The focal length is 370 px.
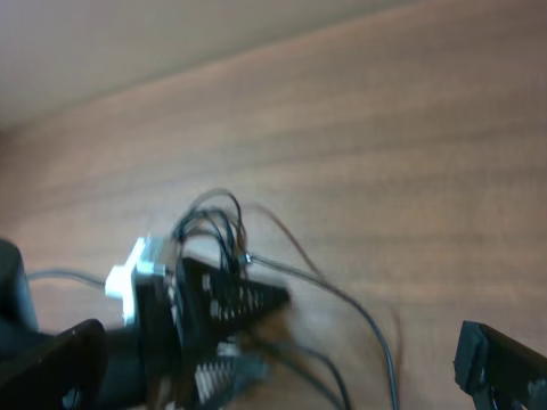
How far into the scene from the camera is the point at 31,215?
0.64m

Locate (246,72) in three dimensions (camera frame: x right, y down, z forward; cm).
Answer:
(-3.9, -19.8, 55.3)

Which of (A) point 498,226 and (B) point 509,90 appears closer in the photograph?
(A) point 498,226

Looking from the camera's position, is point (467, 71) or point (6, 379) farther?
point (467, 71)

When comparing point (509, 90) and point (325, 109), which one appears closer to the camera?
point (509, 90)

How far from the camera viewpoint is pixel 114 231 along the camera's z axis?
1.681ft

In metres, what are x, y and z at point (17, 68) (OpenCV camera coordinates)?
(-0.485, -0.259, 0.714)

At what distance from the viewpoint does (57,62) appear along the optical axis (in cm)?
68.3

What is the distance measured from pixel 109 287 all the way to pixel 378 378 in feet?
1.11

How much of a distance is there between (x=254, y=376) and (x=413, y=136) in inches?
10.73

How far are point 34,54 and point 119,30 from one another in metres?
0.20

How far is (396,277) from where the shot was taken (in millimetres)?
309

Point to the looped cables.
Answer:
(215, 216)

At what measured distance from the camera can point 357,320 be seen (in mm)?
307

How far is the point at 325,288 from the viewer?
1.095ft

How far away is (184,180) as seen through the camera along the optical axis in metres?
0.50

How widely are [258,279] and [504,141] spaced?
263 mm

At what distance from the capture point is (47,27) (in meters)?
0.62
